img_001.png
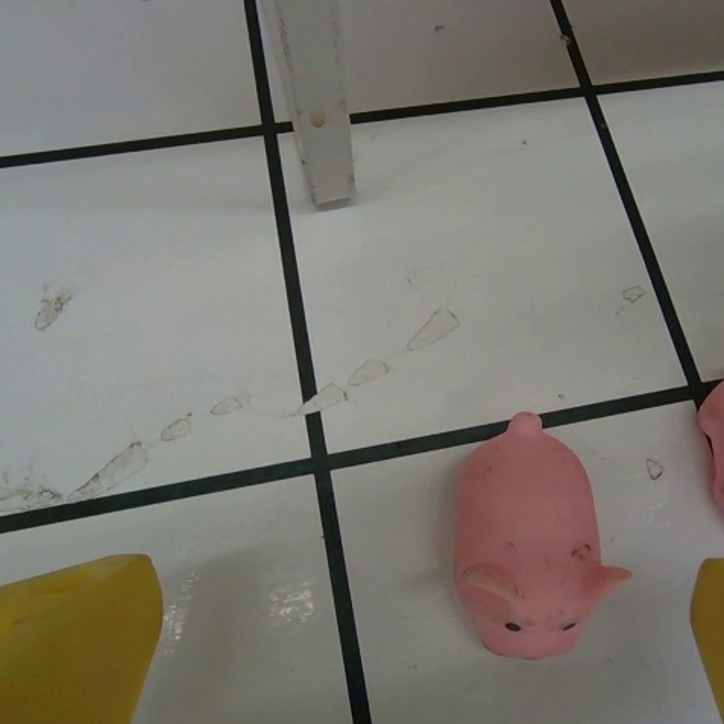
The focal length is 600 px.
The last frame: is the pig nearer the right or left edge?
right
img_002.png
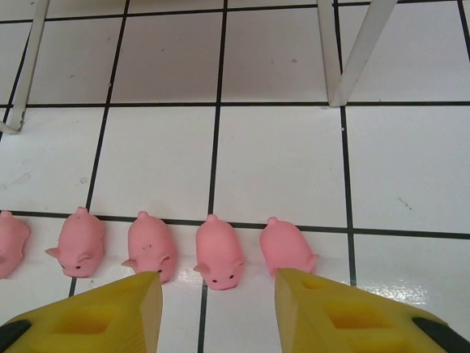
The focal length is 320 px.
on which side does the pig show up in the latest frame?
left
